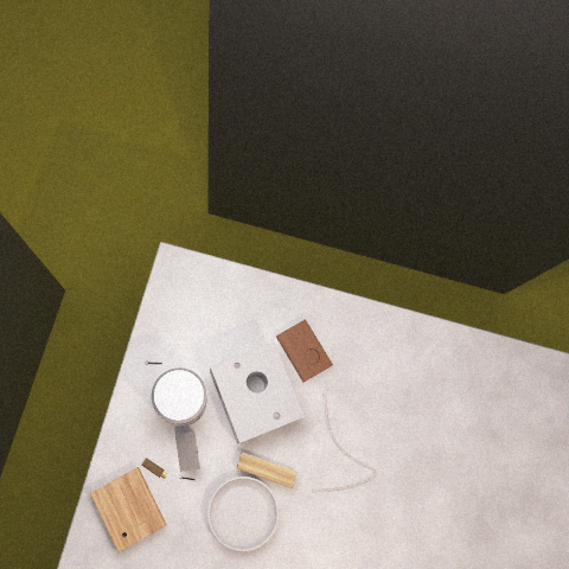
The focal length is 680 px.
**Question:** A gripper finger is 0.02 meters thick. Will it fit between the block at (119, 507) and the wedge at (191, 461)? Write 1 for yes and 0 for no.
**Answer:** 1

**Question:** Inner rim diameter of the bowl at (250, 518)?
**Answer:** 0.09 meters

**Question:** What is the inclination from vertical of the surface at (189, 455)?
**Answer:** 23°

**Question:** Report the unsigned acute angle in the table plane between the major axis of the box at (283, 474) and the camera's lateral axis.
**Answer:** 18°

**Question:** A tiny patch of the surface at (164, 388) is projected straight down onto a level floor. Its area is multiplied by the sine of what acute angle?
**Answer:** 89°

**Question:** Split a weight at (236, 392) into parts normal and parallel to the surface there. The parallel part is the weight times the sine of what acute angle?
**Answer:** 0°

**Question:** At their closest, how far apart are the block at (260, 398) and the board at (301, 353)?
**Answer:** 0.02 meters

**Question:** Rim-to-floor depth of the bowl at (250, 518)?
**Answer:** 0.02 meters

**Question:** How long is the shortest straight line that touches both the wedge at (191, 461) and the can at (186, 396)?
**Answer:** 0.01 meters

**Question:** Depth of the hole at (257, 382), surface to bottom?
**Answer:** 0.06 meters

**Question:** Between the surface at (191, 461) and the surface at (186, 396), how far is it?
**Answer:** 0.11 meters

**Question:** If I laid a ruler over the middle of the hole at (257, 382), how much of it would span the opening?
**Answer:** 0.03 meters

